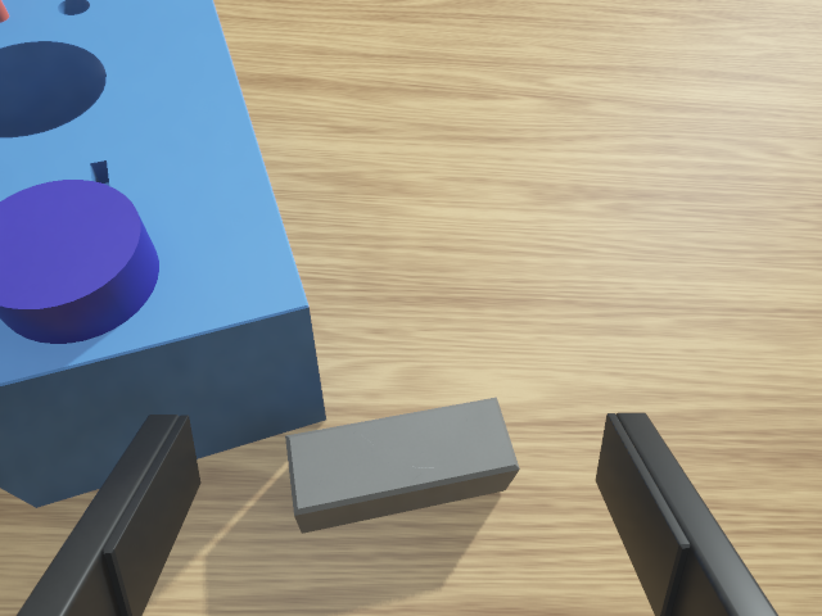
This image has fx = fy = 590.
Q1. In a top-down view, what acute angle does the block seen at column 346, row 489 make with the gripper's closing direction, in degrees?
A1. Approx. 12°

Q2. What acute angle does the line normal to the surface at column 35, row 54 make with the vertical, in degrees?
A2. Approx. 90°

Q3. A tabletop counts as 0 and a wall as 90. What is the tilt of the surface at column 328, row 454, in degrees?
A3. Approx. 0°

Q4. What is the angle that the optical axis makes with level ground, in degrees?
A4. Approx. 57°

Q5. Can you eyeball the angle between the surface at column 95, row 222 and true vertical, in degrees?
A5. Approx. 90°

